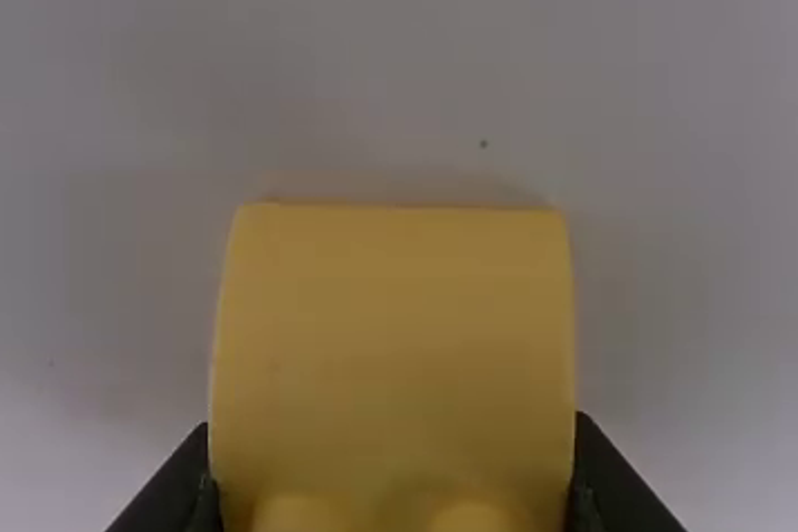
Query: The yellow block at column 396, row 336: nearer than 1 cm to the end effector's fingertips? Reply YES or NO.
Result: NO
